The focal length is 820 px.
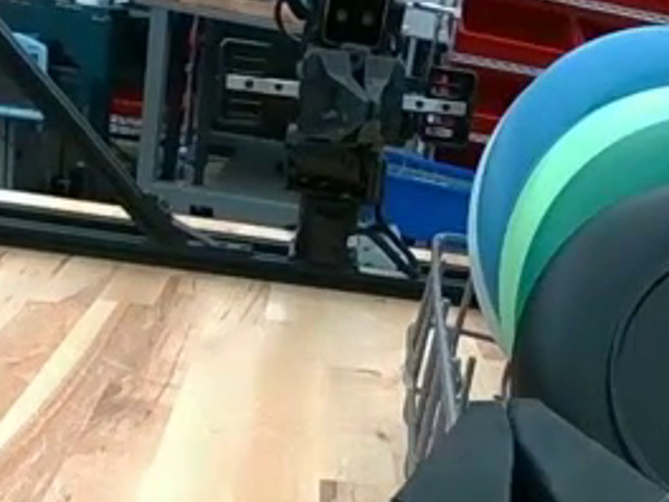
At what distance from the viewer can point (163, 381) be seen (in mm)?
546

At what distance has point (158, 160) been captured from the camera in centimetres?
271.6

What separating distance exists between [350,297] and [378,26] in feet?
0.824

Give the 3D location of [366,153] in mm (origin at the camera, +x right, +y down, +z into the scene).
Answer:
(30, -86, 738)

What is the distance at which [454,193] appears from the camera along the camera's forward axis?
2.693 metres

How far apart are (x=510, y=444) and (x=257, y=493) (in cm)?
37.2

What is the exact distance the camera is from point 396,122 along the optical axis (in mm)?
603

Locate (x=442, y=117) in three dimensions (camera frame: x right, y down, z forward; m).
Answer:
(0.084, -0.101, 0.630)

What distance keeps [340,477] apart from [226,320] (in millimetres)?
225

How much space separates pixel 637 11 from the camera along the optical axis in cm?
338.3

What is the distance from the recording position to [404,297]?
2.515 ft

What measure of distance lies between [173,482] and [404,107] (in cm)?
32.3

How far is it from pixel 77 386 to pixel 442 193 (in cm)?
226.2

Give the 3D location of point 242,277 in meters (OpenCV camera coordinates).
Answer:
(-0.082, 0.025, 0.759)

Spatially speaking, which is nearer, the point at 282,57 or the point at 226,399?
the point at 226,399

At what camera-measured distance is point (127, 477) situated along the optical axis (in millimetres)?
436

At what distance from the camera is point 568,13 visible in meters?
3.470

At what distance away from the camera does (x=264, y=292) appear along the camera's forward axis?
0.731m

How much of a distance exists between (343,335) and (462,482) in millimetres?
584
